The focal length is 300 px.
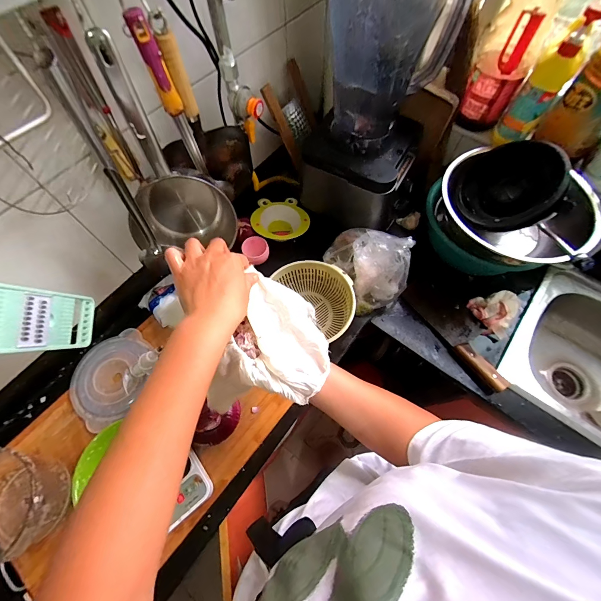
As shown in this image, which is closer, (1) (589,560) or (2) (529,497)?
(1) (589,560)

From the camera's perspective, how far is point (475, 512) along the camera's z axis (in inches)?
8.45

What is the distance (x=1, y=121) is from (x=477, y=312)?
34.99 inches

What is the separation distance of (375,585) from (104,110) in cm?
63.2

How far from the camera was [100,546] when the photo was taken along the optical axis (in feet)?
0.625

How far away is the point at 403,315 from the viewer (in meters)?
0.712

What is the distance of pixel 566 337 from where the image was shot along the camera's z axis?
2.710ft

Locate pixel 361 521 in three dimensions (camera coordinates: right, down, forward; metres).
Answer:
(0.050, 0.181, 0.243)

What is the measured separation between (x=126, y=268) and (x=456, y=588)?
73.7cm

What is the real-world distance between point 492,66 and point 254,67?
0.526 m

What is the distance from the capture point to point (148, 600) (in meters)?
0.208

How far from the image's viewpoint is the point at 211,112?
625mm

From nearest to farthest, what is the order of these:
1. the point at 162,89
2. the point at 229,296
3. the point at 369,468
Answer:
1. the point at 229,296
2. the point at 162,89
3. the point at 369,468

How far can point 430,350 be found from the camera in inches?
26.27

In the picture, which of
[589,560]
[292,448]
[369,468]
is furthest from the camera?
[292,448]

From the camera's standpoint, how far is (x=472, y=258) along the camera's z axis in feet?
2.155

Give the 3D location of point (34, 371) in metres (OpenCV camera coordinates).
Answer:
(-0.577, 0.153, 0.641)

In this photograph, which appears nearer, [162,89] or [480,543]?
[480,543]

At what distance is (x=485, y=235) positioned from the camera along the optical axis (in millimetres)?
654

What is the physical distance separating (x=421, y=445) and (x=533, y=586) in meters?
0.200

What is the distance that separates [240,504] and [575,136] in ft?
4.732

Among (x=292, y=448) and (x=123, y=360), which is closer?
(x=123, y=360)

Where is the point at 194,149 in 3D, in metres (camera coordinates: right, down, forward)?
(-0.185, -0.264, 0.516)
